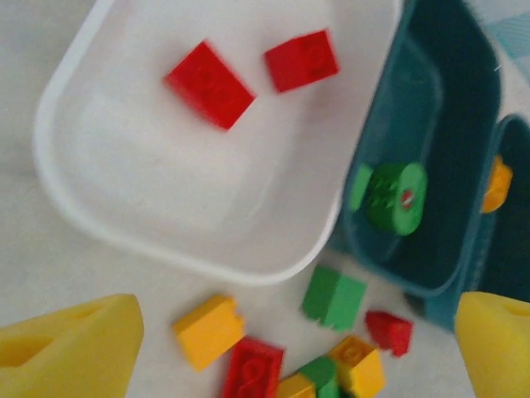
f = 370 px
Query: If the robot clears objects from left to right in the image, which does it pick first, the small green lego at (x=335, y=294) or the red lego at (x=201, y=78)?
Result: The red lego
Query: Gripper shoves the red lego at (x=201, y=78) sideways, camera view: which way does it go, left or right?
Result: Left
